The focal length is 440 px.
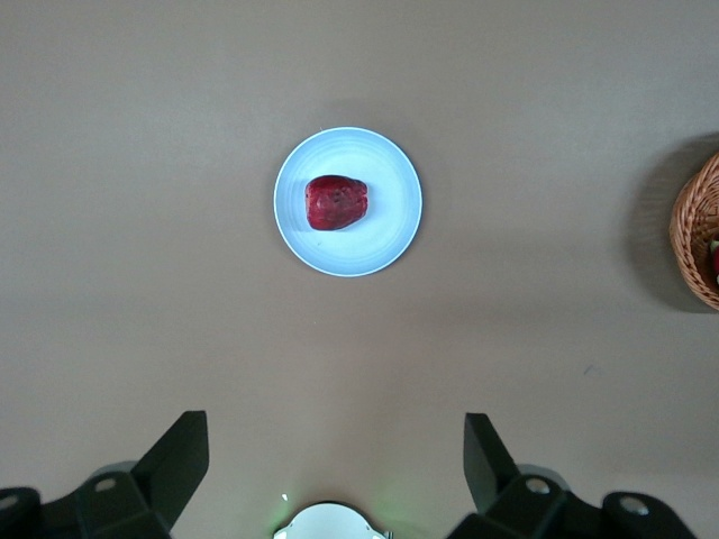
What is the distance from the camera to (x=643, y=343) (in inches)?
25.18

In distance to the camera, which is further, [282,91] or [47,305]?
[47,305]

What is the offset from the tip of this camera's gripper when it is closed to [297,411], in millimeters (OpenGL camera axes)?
(-93, -153, -519)

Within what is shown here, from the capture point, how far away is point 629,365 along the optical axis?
0.647 metres

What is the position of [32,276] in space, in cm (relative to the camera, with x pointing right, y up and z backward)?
(-49.9, -0.4, -65.0)

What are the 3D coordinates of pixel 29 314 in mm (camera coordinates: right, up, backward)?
(-513, -63, -664)

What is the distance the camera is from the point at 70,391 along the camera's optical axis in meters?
0.690

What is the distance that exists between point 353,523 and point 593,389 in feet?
1.419

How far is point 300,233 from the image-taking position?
0.613m

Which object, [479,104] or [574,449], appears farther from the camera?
[574,449]

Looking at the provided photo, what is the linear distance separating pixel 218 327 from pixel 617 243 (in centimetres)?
59.2

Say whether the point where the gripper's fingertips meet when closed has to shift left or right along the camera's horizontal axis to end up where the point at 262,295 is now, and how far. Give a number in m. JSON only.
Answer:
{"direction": "left", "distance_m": 0.139}

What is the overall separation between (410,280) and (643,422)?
1.400ft

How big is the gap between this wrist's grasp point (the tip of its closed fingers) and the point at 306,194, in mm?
432

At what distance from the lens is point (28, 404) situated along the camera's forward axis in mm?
697

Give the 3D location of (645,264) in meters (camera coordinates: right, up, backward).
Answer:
(0.402, 0.014, -0.614)

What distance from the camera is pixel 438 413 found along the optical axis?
675 mm

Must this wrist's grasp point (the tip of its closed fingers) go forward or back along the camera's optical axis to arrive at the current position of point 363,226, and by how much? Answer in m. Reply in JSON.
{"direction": "forward", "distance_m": 0.445}

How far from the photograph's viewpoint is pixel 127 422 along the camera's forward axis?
698 mm

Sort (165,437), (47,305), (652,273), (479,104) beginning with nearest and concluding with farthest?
(165,437), (479,104), (652,273), (47,305)

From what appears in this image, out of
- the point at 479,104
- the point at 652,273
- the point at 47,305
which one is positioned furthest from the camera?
the point at 47,305

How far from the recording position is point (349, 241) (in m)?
0.614

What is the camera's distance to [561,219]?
1.985 ft

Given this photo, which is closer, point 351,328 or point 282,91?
point 282,91

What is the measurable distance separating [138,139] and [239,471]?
1.749ft

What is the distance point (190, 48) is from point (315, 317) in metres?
0.404

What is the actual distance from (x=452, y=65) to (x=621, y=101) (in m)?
0.229
